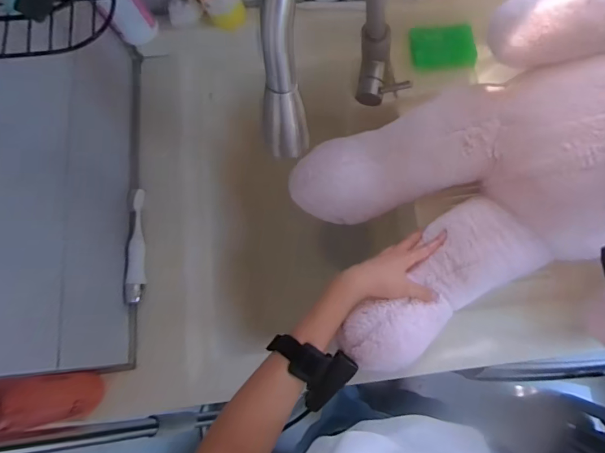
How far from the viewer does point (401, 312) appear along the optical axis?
0.499 meters

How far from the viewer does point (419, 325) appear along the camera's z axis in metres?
0.520

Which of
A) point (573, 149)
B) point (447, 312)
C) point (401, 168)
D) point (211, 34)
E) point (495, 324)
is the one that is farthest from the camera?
point (211, 34)

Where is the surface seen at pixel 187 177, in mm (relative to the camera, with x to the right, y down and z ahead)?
(-177, -78, 704)

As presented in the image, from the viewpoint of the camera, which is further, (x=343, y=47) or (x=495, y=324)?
(x=343, y=47)

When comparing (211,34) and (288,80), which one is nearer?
(288,80)

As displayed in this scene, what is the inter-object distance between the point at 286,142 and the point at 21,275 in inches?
10.83

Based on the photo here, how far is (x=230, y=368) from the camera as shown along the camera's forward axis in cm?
68.4

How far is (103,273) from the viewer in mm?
601

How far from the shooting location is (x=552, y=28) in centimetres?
48.0

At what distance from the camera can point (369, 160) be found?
1.994 ft

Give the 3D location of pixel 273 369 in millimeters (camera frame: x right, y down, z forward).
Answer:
(-29, 155, 468)

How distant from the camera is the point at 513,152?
1.706ft

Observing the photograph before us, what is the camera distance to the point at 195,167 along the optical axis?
709 millimetres

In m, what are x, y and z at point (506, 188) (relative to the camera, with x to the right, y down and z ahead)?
(0.276, -0.052, 0.536)

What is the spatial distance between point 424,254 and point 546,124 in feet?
0.734

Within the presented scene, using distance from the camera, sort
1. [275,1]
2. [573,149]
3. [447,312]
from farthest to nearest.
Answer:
[447,312], [573,149], [275,1]

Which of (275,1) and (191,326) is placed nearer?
(275,1)

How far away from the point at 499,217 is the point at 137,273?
52.7 centimetres

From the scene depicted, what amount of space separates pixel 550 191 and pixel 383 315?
25.7 centimetres

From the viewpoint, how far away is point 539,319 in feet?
2.116

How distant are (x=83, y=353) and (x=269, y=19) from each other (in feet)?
1.443

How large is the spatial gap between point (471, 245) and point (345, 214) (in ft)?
0.623
